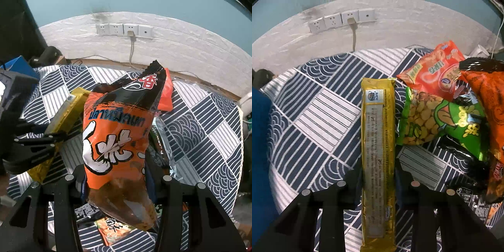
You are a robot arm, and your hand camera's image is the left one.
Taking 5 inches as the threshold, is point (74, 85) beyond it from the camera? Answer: yes
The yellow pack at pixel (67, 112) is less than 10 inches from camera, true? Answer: yes
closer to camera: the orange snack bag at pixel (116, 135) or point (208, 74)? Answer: orange snack bag at pixel (116, 135)
